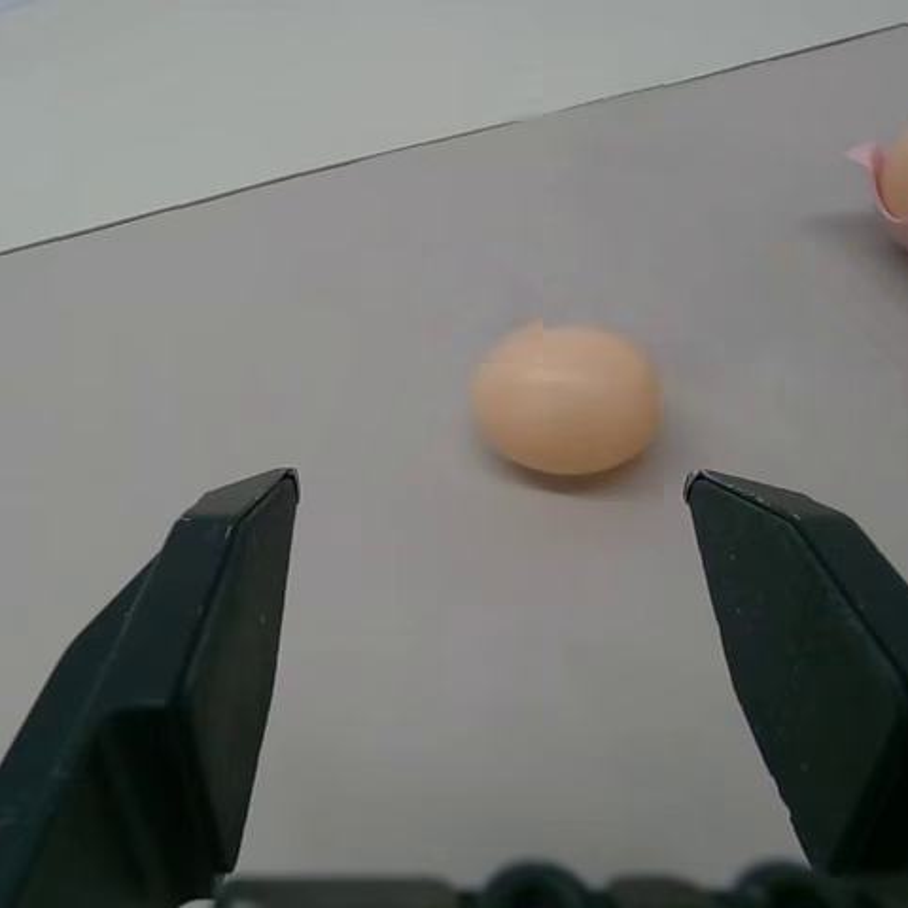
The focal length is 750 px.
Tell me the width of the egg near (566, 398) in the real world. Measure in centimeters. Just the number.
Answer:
4.7
